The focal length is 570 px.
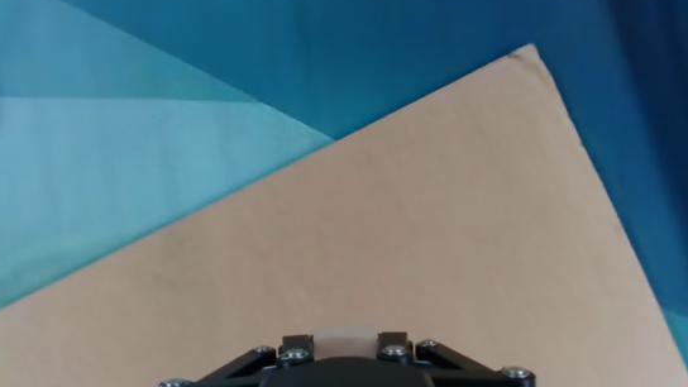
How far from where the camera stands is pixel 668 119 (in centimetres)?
40.0

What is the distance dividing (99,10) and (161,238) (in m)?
0.16

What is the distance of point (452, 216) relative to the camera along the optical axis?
15.63 inches

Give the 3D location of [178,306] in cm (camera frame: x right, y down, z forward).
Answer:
(-11.3, 7.7, 39.2)

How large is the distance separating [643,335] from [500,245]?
123 millimetres

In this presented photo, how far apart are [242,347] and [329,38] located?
8.68 inches

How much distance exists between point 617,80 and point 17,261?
43.1cm

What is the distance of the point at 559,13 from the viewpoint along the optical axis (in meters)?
0.40

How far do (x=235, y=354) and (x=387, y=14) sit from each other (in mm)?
256

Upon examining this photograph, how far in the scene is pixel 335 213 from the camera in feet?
1.29

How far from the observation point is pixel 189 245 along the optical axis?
1.282ft

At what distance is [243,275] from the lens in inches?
15.47

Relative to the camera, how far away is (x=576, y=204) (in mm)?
401

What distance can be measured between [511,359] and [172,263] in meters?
0.25

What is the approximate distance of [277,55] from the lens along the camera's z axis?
39.1 centimetres

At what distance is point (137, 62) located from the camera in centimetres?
38.7

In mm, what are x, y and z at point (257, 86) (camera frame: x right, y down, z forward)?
(-59, -73, 392)

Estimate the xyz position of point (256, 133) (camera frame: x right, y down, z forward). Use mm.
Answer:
(-60, -41, 393)
